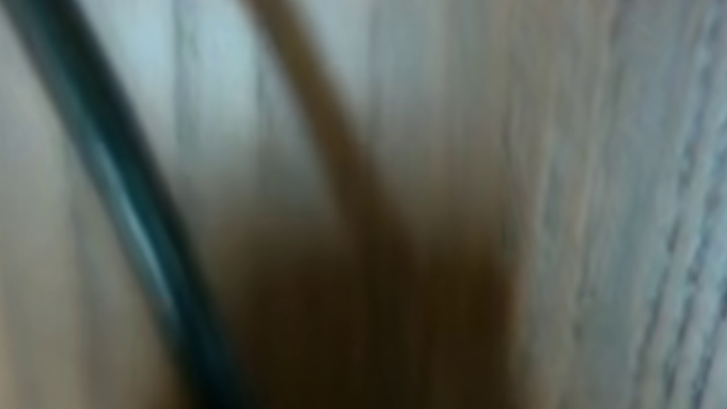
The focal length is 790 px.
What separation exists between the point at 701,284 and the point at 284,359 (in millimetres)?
45

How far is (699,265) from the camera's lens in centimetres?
8.0

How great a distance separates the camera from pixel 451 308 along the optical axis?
8.4 centimetres

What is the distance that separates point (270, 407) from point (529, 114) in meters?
0.044

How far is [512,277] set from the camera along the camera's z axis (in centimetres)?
8.2

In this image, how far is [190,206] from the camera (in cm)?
8.4

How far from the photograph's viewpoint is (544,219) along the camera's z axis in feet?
0.262

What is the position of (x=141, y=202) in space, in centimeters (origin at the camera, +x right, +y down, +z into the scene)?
(-2.4, 0.0, 8.4)

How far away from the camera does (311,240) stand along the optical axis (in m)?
0.083

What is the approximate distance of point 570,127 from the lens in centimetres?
7.7

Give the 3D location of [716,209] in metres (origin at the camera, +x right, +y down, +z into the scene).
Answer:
(0.034, 0.001, 0.078)

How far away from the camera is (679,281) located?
0.264ft

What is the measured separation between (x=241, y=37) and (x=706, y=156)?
0.151 ft

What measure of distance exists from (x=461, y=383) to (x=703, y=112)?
0.037m

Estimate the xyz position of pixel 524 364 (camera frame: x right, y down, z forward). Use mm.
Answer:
(18, 18, 85)

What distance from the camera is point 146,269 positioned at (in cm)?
8.7

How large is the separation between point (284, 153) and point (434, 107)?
0.016m
